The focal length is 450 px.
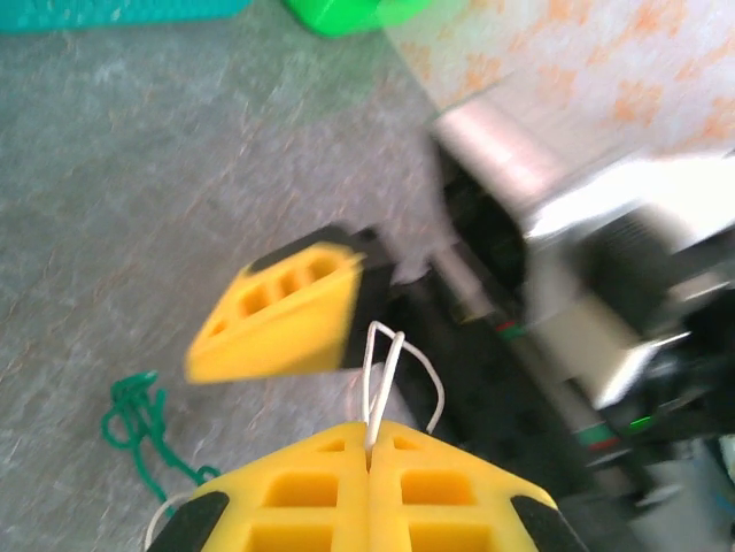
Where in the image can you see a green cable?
[139, 420]

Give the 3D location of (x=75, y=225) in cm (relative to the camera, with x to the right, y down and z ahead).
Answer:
(-14.8, -2.6, 23.1)

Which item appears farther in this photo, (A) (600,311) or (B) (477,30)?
(B) (477,30)

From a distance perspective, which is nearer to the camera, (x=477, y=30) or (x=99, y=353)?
(x=99, y=353)

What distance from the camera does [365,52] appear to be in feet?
1.594

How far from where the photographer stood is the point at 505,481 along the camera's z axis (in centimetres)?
6.7

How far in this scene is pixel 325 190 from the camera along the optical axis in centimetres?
36.3

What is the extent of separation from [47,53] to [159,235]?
0.399 feet

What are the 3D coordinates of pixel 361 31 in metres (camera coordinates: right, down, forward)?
(-0.001, -0.265, 0.486)

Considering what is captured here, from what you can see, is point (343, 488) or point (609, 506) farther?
point (609, 506)

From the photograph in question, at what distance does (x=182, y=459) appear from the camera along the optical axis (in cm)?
22.2

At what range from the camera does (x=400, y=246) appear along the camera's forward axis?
0.397 m

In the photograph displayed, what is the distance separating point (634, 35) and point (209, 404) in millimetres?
566

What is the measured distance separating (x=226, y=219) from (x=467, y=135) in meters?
0.226

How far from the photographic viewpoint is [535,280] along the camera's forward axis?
0.099 m

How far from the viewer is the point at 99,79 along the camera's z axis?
271 millimetres

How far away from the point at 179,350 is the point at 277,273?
0.396 ft

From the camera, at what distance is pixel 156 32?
31.2cm
